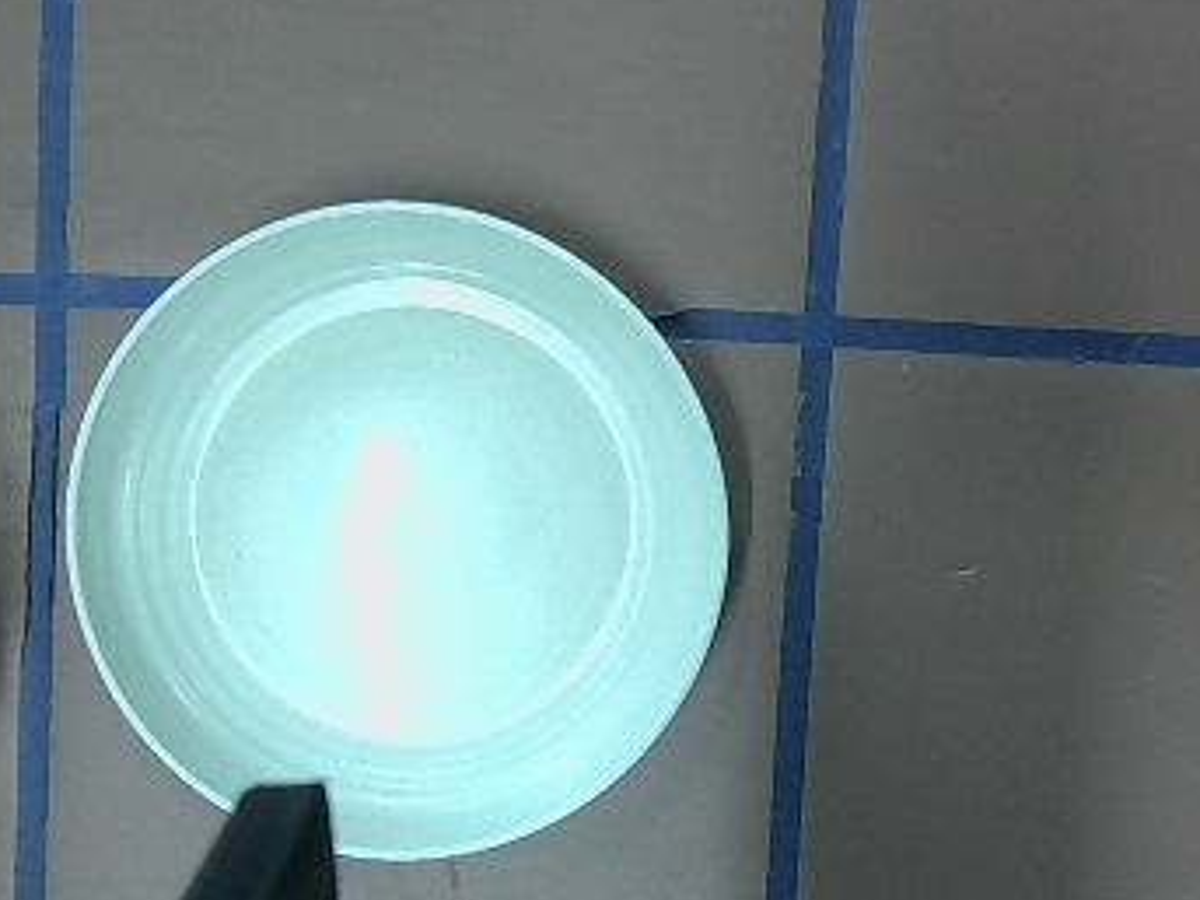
The physical width of the plate at x=393, y=502 comes out to 0.198 metres.
Judging by eye, the plate at x=393, y=502 is 0.509 metres from the camera.
